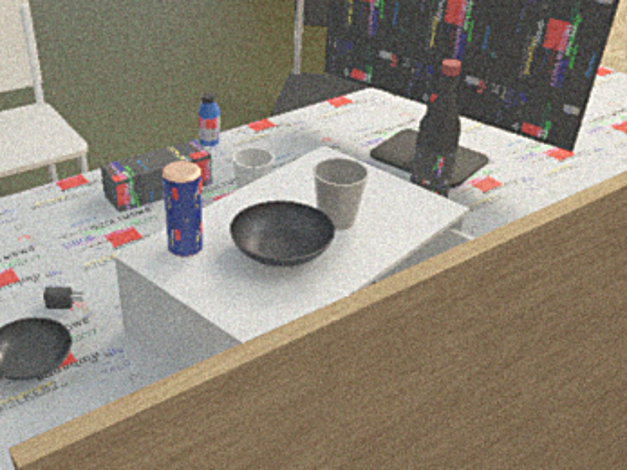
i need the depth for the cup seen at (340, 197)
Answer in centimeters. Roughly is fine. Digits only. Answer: 112
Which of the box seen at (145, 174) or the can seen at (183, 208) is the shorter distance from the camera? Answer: can
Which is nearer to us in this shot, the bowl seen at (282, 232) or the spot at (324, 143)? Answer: bowl seen at (282, 232)
